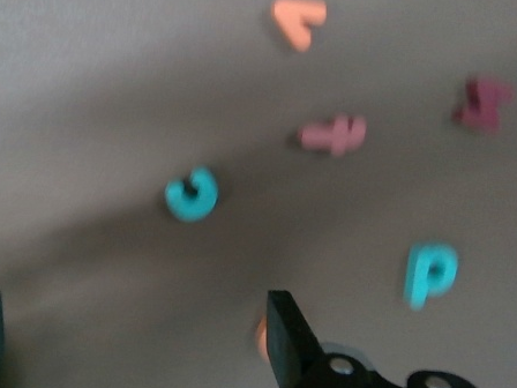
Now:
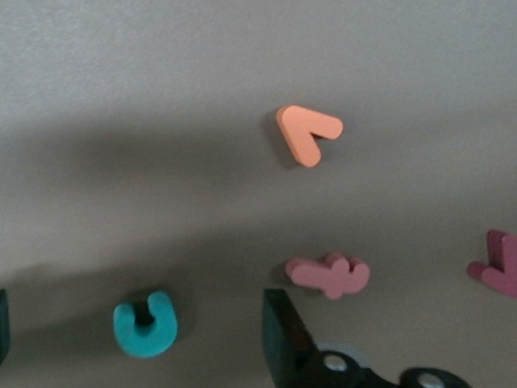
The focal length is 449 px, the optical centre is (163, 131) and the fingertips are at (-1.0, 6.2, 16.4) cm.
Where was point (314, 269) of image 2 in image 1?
[320, 130]
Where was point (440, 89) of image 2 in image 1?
out of view
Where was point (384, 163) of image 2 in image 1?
[367, 37]
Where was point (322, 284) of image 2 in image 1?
[328, 143]
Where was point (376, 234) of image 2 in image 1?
[368, 98]
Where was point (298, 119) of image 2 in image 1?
[288, 11]
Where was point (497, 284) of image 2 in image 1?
[476, 126]
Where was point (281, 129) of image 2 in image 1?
[276, 23]
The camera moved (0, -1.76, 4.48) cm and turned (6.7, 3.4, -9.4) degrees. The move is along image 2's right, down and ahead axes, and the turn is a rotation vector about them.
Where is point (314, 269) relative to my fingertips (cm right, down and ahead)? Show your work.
Same point in image 1: (320, 130)
Lens distortion: small
Corrected for the turn = (320, 130) rotated by (-6.7, -3.4, 9.4) degrees = (286, 205)
Shift in y = 205 - 269 = -64 px
Pixels from centre = 205 - 131 = 74 px
Depth = (focal length * move down - pixels from centre * move ahead) / shift = (449 * (-1.76) - 74 * 4.48) / (-64) = (-790.24 - 331.52) / (-64) = -1121.76 / (-64) = 17.5 cm
Right of the camera = (x - centre x) * depth / focal length = (314 - 163) * 17.5 / 449 = 5.9 cm
Down from the camera = (y - centre y) * depth / focal length = (269 - 131) * 17.5 / 449 = 5.4 cm
From the fingertips = (right, down, depth) - fingertips = (5.9, 5.4, 17.5) - (-1.0, 6.2, 16.4) = (6.9, -0.8, 1.1) cm
Between the fingers? no
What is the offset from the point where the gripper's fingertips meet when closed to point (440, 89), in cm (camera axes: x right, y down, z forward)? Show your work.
Same point in image 1: out of view, so can't triangulate
Estimated depth ≈ 18.9 cm
Right of the camera = (x - centre x) * depth / focal length = (440 - 163) * 18.9 / 449 = 11.7 cm
Down from the camera = (y - centre y) * depth / focal length = (89 - 131) * 18.9 / 449 = -1.8 cm
From the fingertips = (right, down, depth) - fingertips = (11.7, -1.8, 18.9) - (-1.0, 6.2, 16.4) = (12.7, -8.0, 2.5) cm
Between the fingers? no
